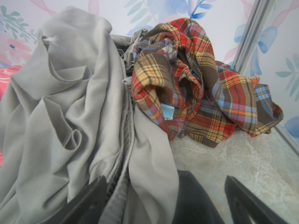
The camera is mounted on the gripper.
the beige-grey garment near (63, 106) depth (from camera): 111 mm.
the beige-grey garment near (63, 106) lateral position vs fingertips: Left by 88 mm.
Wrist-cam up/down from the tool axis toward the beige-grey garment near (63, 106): Up.
